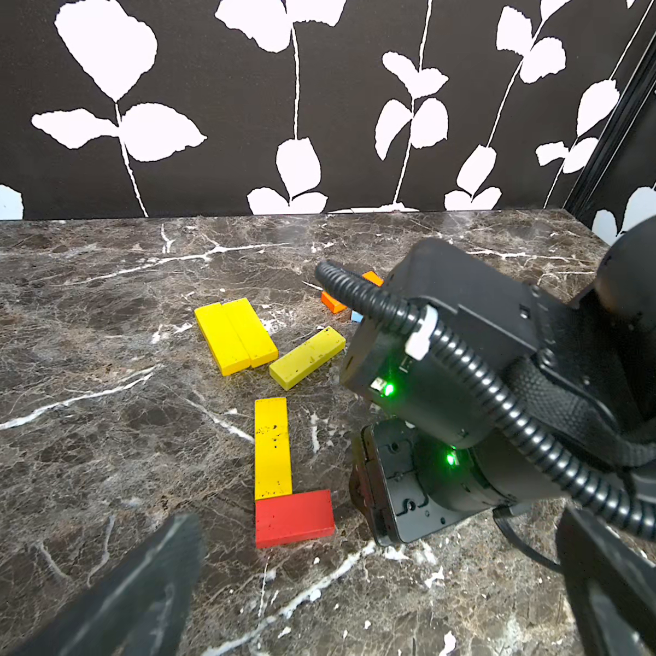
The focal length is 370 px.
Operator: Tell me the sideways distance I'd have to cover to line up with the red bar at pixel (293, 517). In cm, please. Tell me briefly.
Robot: 6.2 cm to the left, roughly.
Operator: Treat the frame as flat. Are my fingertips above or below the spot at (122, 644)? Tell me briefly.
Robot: In the frame, the fingertips are above the spot at (122, 644).
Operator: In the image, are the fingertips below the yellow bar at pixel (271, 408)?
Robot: Yes.
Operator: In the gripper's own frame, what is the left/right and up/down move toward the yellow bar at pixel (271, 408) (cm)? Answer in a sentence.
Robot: Move the gripper 9.7 cm to the left and 14.2 cm down.
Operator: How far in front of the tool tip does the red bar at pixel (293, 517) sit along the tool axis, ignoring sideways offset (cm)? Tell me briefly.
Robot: 12.8 cm more.
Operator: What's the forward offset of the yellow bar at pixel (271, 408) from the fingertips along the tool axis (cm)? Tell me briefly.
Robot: Close to 21.5 cm.
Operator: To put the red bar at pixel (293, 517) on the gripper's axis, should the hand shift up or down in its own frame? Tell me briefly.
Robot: It's down in the gripper's frame.
